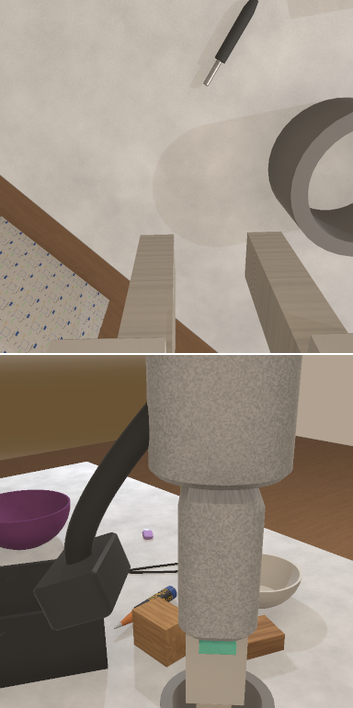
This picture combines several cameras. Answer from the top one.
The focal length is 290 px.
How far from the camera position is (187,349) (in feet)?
4.740

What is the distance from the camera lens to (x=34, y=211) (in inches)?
47.60

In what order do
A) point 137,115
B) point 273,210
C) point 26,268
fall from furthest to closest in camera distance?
point 26,268
point 273,210
point 137,115

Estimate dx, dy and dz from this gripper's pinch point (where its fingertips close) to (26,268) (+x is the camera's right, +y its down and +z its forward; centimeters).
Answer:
(-59.8, 33.0, 102.5)

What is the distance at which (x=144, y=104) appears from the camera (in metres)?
0.205

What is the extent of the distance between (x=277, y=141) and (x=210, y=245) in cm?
9.9

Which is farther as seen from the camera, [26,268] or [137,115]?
[26,268]

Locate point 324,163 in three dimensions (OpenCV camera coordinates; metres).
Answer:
(0.111, -0.010, 0.217)

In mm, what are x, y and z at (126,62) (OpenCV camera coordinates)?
(-34, -77, 196)

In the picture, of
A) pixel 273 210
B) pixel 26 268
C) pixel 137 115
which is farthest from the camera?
pixel 26 268

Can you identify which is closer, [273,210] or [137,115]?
[137,115]

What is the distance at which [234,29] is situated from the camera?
18.2cm

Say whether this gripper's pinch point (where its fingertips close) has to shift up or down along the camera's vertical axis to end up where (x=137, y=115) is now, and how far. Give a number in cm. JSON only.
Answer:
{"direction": "up", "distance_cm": 7.1}

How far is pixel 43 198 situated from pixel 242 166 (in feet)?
0.517

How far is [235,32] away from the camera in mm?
182

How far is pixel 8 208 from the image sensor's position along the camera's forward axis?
120.5 cm

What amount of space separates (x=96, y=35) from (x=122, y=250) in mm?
164

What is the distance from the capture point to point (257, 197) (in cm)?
22.7

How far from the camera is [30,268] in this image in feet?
3.751

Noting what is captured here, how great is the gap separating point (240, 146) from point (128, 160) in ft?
0.274

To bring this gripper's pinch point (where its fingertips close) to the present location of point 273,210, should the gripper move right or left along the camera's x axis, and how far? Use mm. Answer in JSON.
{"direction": "right", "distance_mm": 65}

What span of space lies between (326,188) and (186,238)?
117 millimetres

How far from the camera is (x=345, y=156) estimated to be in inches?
8.47

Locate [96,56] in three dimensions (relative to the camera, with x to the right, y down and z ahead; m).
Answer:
(-0.054, -0.081, 0.195)

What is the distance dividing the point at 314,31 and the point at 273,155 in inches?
3.31
